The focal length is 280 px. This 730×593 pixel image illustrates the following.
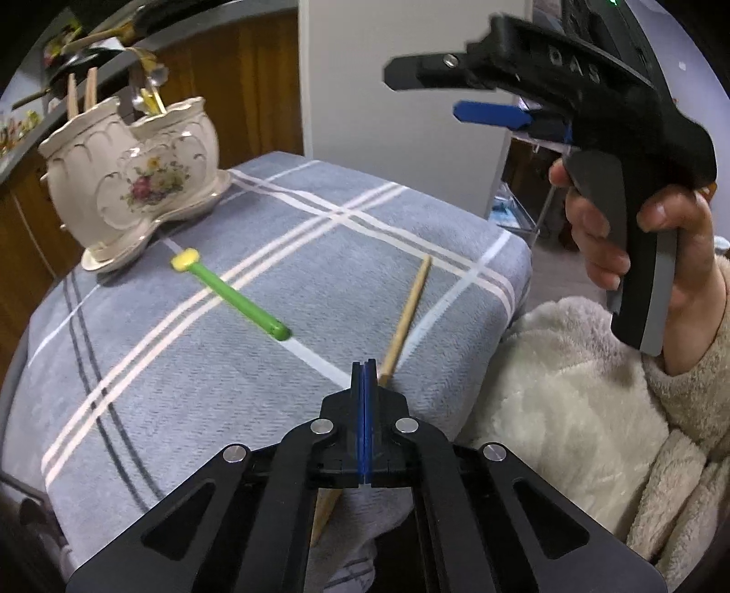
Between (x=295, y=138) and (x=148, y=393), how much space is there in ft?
1.597

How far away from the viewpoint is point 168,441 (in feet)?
0.346

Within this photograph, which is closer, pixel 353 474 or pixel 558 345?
pixel 353 474

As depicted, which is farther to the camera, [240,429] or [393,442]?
[240,429]

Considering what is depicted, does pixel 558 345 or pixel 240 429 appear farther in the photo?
pixel 558 345

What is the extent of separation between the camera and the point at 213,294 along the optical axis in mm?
175

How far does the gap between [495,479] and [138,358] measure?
19.7cm

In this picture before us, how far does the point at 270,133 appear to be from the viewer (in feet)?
1.445

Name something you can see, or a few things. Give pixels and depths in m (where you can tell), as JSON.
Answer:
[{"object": "grey plaid cloth", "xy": [320, 236], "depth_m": 0.218}, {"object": "cream double ceramic holder", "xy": [132, 177]}, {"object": "wooden chopstick", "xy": [405, 314], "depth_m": 0.167}, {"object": "fluffy white garment", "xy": [570, 411], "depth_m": 0.159}]

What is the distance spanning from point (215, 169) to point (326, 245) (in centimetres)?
15.0

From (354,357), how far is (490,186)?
1.290 ft

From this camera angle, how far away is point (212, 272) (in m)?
0.190

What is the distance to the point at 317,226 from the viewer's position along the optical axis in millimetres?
227

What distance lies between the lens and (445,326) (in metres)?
0.162

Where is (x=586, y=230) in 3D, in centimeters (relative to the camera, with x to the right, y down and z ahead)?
(12.1, -3.9, 11.5)

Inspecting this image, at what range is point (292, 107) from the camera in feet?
1.321

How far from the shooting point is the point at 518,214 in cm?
64.6

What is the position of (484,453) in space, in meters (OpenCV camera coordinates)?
(0.033, 0.042, 0.064)
